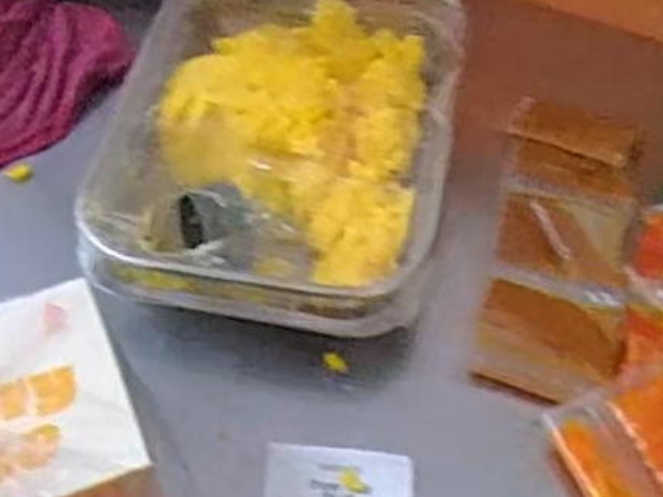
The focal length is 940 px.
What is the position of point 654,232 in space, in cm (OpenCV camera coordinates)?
(20.1, -1.0, 59.2)

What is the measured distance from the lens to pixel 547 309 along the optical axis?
0.570 meters

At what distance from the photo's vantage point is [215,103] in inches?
23.95

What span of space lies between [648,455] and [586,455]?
35 millimetres

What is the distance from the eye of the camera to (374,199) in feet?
1.899

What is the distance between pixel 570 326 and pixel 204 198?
0.230m

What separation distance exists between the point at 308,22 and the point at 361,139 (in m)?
0.120

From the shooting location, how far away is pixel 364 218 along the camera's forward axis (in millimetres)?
577

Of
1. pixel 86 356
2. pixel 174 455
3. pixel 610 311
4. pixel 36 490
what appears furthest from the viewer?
pixel 610 311

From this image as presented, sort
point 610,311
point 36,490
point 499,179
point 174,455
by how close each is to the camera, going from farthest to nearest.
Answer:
point 499,179 > point 610,311 > point 174,455 > point 36,490

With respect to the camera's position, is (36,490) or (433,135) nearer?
(36,490)

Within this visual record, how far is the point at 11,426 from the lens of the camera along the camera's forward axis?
1.326ft

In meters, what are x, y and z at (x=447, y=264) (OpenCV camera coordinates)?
(0.072, 0.010, 0.587)

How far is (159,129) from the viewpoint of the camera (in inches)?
24.21

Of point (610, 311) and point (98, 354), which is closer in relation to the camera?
point (98, 354)

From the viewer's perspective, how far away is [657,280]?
572mm

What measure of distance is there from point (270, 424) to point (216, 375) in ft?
0.141

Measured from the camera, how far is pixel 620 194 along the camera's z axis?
613 millimetres

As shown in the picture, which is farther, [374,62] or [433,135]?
[374,62]

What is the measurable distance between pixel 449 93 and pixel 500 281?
0.404 feet

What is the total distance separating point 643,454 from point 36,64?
0.487 meters

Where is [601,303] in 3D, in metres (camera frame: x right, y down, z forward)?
(0.161, 0.033, 0.568)

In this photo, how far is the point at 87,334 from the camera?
43.4 cm
